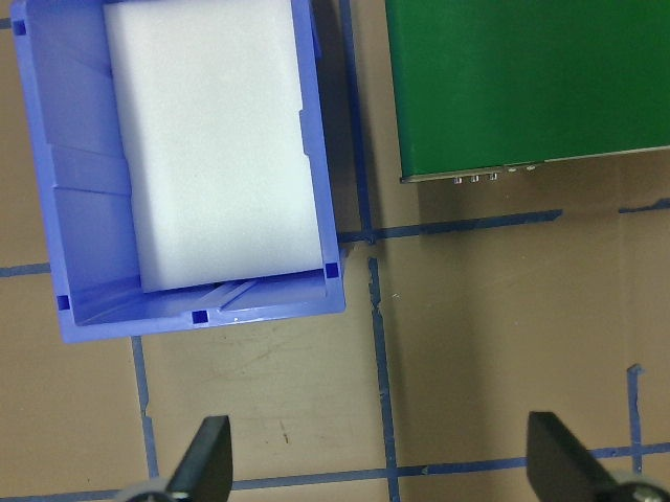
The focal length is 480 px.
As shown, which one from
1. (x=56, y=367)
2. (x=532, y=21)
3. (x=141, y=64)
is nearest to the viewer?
(x=532, y=21)

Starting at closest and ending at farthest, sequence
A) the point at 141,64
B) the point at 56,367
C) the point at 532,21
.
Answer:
the point at 532,21 < the point at 141,64 < the point at 56,367

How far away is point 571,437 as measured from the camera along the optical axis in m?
0.125

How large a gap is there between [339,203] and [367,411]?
0.208 m

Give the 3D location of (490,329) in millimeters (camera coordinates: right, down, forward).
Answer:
(146, 76, 469)

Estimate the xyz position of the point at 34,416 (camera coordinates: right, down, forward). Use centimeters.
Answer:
(-31.5, 17.1, 49.8)

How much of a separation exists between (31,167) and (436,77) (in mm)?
393

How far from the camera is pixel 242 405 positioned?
487 millimetres

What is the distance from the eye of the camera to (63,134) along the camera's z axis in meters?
0.356

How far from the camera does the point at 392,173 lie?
0.459 metres

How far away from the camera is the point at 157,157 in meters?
0.438

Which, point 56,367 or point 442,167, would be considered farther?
point 56,367

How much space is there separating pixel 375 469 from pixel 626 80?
1.367 ft

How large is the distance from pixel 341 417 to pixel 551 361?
0.212m

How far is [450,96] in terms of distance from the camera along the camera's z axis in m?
0.385

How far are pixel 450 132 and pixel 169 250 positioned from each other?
0.879 feet

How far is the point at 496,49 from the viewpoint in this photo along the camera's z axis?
38.2 centimetres

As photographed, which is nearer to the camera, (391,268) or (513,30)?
(513,30)

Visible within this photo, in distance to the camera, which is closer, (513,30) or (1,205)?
(513,30)

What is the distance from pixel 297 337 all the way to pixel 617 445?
331mm

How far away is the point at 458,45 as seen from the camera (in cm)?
38.1

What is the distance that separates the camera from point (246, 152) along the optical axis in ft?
1.428

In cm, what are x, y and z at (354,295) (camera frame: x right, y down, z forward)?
(1.5, 4.3, 47.2)
